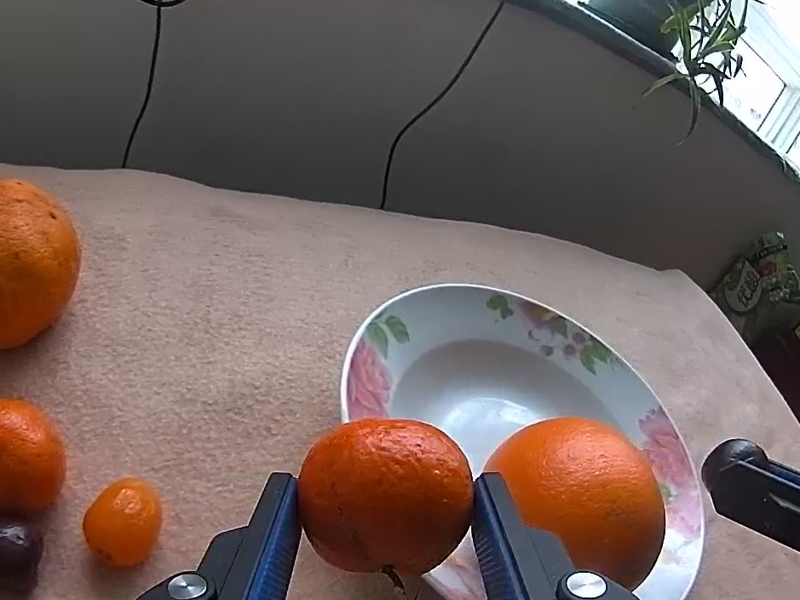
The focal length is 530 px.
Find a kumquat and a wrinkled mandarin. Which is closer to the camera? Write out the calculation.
Kumquat: pixel (122, 521), depth ≈ 13.1 cm
Wrinkled mandarin: pixel (384, 493), depth ≈ 10.2 cm
Compare the depths: 10.2 < 13.1
Closer to the camera: wrinkled mandarin
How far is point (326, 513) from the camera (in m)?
0.104
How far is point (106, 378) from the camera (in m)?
0.180
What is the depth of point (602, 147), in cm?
51.9
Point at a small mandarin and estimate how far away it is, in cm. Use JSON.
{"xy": [11, 455], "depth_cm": 12.1}
